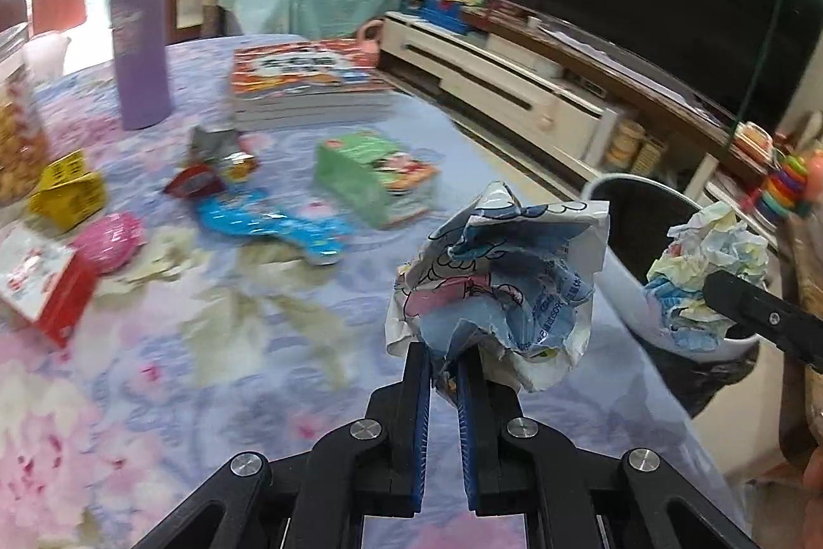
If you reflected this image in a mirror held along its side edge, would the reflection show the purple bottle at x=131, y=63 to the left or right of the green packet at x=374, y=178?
Right
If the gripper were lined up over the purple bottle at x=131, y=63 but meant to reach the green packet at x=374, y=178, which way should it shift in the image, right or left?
Right
